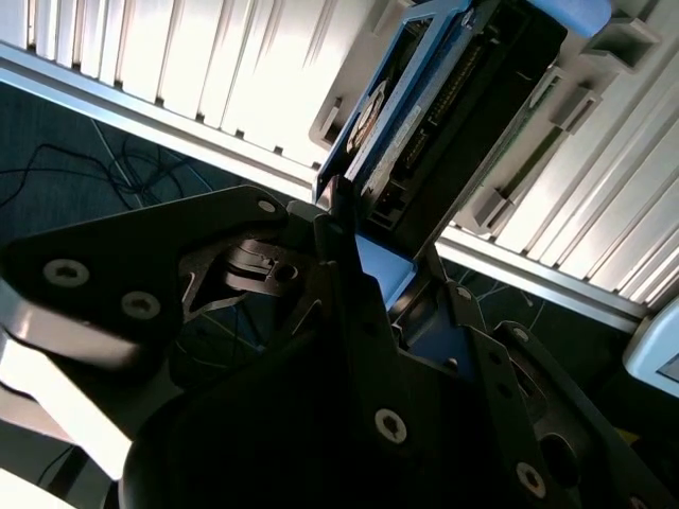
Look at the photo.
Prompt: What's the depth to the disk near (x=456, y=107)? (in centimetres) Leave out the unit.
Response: 12.2

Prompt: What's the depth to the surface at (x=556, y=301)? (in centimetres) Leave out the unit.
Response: 47.4

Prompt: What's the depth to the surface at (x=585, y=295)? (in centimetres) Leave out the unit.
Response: 47.2

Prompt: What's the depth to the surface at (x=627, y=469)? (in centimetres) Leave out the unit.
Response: 9.0

